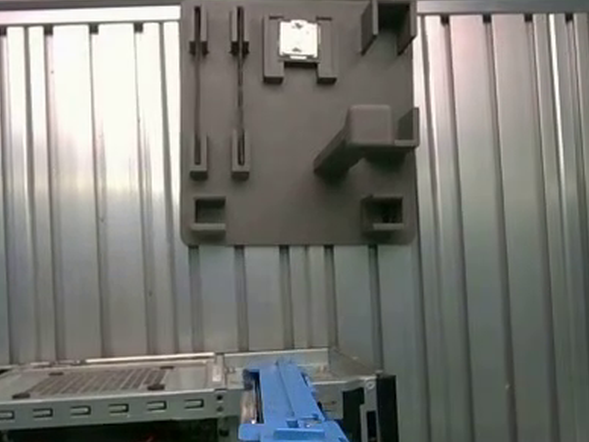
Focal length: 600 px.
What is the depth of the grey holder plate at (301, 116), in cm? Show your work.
True size ≈ 21.3 cm
Edges: (297, 2), (299, 244)
Apparent size = √((299 − 297)² + (244 − 2)²) = 242 px
Depth = focal length × true size / apparent size = 600 × 21.3 / 242 = 52.8 cm
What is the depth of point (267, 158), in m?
0.527
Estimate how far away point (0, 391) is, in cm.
38.6
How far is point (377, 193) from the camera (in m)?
0.495
